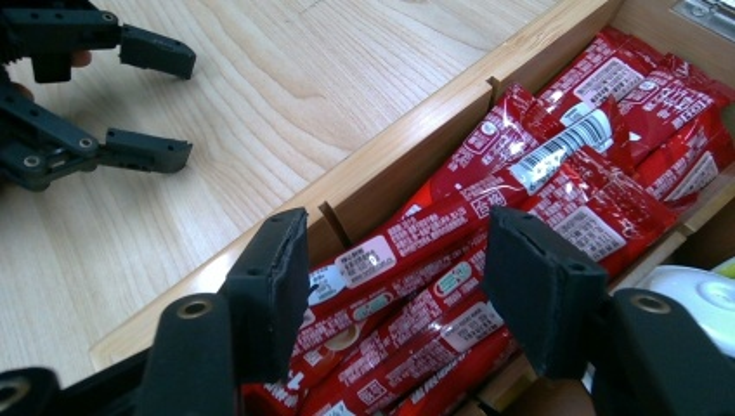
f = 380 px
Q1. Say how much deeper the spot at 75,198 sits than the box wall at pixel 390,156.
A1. ~10.2 cm

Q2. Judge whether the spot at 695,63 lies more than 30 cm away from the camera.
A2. no

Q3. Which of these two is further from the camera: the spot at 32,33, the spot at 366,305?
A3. the spot at 32,33

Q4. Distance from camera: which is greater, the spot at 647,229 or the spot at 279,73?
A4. the spot at 279,73

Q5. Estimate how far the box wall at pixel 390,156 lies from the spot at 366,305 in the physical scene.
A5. ~4.7 cm

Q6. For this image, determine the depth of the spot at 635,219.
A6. ~9.6 cm

